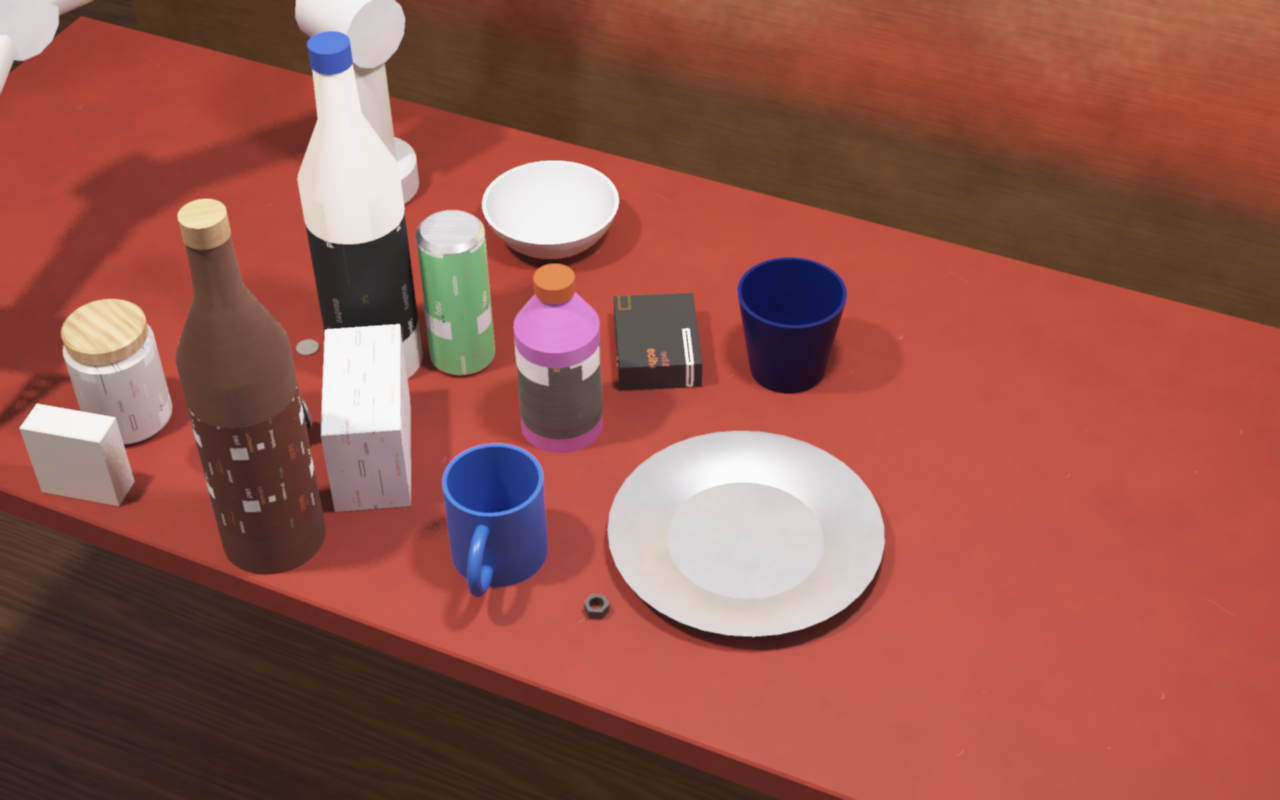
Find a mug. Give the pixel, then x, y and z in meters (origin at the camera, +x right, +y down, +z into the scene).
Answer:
[500,535], at (-0.098, 0.095, 1.252)

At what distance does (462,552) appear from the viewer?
1.28m

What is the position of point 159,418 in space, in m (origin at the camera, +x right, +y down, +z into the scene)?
(-0.375, 0.014, 1.396)

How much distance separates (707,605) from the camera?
1.26 m

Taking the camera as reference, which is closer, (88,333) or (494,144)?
(88,333)

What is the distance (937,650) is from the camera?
124.5cm

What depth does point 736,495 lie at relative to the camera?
4.422ft

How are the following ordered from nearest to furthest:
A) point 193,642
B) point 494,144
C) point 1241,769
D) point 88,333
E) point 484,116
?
1. point 1241,769
2. point 88,333
3. point 494,144
4. point 484,116
5. point 193,642

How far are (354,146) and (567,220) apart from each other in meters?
0.33

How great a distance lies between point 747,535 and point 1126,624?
10.88 inches

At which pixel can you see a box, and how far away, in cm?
(657, 341), 144.1 cm

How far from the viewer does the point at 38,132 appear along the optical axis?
1706mm

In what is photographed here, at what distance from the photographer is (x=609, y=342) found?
1480 millimetres

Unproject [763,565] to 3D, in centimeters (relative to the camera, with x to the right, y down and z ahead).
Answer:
(9.0, 12.0, 129.7)

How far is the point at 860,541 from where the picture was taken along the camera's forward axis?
4.271 ft

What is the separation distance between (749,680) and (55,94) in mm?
968

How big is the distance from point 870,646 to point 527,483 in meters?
0.27

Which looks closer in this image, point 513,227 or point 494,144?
point 513,227

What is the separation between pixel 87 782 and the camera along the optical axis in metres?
2.16
